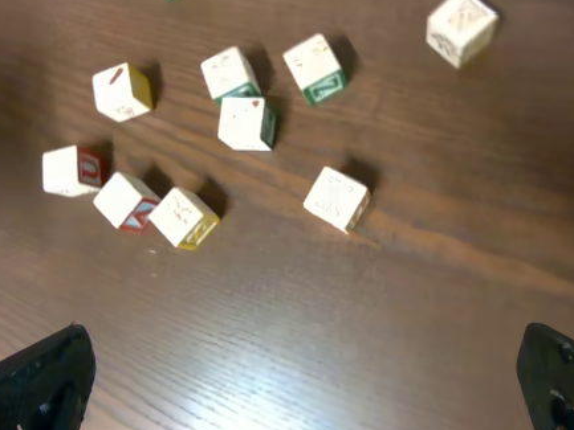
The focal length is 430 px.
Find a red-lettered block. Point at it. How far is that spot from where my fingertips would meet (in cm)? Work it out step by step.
Where the fingertips would meet: pixel (297, 365), depth ≈ 9.5 cm
Red-lettered block: pixel (126, 200), depth ≈ 29.9 cm
Ahead = object depth - fingertip depth = 29.9 - 9.5 = 20.4 cm
Right of the fingertips ≈ -11.9 cm
Down from the fingertips ≈ -4.0 cm
Distance = √(ahead² + right² + down²) = √(20.4² + (-11.9)² + (-4.0)²) = 24.0 cm
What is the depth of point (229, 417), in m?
0.288
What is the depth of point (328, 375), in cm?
27.8
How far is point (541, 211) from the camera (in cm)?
26.4
